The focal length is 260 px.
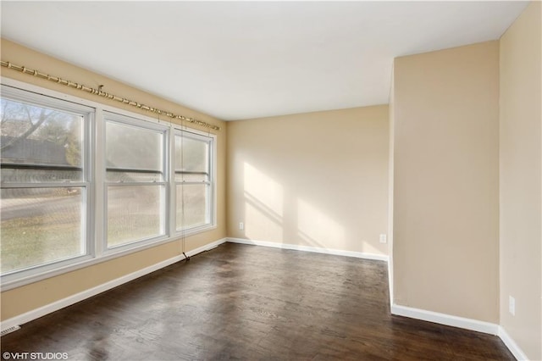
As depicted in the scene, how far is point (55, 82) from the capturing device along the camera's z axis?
2600 mm

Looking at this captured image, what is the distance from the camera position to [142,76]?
307cm

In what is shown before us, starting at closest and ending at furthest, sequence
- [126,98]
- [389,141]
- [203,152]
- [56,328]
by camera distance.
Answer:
[56,328]
[126,98]
[389,141]
[203,152]

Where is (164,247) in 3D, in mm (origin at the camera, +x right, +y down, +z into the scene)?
(-1606, 1017, 3922)

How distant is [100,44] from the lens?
2.33 metres

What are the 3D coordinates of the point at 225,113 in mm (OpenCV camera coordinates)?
(-838, -1230, 4805)

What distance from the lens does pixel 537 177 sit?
1.69 metres

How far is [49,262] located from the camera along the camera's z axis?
262cm

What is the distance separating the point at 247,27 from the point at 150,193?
275 cm

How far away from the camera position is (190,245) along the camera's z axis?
444cm

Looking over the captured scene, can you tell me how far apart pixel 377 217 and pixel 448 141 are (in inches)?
83.8

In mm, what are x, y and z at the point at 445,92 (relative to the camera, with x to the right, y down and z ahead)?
(1589, -797, 2359)

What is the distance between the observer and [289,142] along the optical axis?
16.1 feet

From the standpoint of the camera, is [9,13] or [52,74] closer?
[9,13]

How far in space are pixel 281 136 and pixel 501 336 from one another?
155 inches

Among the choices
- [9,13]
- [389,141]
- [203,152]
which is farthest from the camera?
[203,152]

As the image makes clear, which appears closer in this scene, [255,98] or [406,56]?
[406,56]

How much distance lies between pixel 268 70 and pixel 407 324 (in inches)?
113

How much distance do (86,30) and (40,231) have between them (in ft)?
6.41

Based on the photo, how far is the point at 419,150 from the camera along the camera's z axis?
245 centimetres

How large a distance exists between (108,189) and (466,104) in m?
3.91

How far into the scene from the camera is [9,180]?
2342mm

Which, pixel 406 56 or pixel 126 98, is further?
pixel 126 98
